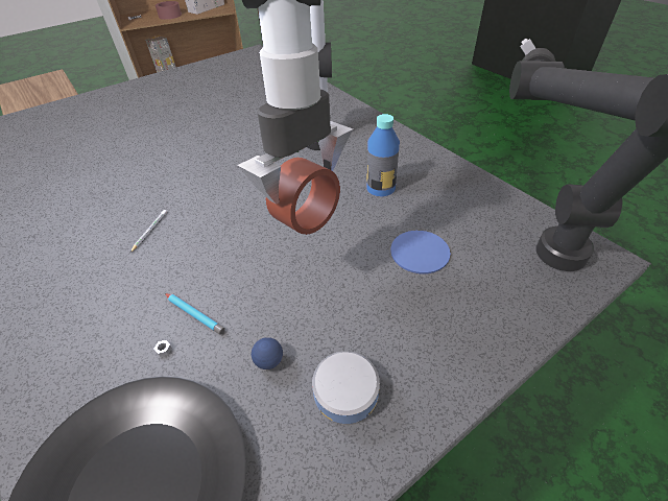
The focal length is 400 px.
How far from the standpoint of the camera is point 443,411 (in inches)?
19.69

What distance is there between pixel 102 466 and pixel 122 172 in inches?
25.24

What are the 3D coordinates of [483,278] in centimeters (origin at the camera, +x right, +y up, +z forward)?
(24.4, -4.5, 64.7)

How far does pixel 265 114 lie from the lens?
426mm

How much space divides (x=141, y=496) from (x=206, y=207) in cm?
51.0

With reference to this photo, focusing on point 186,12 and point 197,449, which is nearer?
point 197,449

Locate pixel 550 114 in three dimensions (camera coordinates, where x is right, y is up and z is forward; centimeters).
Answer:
(121.6, 76.5, 223.0)

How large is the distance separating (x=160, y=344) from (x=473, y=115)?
2.174 meters

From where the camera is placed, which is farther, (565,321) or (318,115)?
(565,321)

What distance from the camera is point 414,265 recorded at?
66.6 cm

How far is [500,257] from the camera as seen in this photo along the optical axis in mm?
677

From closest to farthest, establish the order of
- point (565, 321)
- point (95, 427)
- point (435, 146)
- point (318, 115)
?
point (318, 115), point (95, 427), point (565, 321), point (435, 146)

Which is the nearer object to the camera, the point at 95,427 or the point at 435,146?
the point at 95,427

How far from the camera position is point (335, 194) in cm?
54.9

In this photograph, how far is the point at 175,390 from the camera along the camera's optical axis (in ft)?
1.687

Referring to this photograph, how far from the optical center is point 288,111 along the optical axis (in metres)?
0.429

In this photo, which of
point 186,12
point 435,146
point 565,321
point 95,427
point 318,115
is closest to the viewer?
point 318,115

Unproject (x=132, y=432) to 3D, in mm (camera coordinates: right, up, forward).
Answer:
(-251, -226, 493)

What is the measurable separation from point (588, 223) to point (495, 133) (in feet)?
5.595

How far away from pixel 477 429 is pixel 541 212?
0.640m

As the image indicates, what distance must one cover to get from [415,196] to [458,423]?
44.6 cm

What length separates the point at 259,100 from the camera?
1.121 meters

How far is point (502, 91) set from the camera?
2447 millimetres
